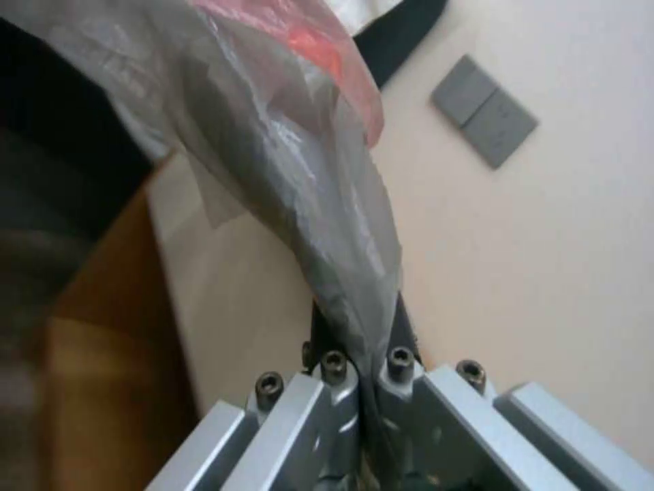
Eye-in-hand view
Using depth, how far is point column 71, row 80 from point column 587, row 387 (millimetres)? 728 millimetres.
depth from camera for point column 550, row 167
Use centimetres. 53.4 centimetres.
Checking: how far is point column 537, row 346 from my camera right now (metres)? 0.486 metres.
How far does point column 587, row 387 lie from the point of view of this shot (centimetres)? 44.6 centimetres.
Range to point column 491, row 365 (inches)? 19.9 inches.
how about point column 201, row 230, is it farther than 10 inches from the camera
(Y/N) Y.
